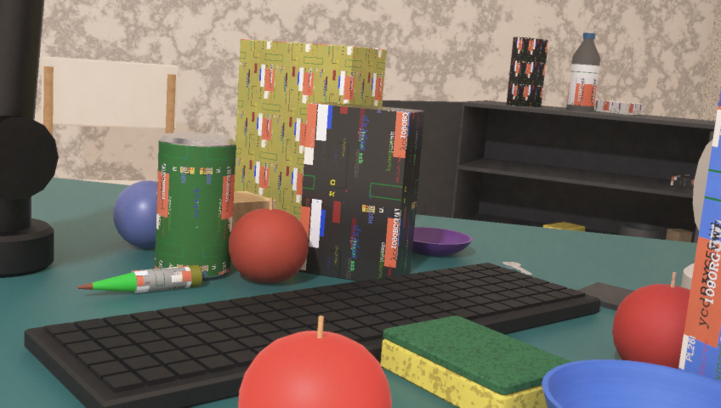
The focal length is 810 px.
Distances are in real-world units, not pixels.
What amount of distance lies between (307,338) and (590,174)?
1853mm

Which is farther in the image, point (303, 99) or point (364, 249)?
point (303, 99)

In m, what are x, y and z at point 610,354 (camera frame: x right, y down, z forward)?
(0.182, 0.110, 0.590)

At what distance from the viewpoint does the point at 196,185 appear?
678 millimetres

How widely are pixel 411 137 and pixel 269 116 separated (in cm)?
18.5

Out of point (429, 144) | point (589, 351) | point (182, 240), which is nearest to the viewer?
point (589, 351)

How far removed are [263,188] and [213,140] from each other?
176mm

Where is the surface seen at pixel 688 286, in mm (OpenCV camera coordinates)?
(290, 73, 716)

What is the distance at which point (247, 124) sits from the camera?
855 millimetres

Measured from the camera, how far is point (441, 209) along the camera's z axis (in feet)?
6.809

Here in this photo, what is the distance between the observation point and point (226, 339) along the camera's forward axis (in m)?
0.513

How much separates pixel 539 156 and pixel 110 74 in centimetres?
138.0

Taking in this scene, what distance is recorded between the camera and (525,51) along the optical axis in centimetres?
205.7

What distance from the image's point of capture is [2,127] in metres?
0.645

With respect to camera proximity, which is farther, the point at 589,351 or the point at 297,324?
the point at 589,351

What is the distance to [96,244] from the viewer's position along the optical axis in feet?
2.619

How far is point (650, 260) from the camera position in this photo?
91.7 centimetres
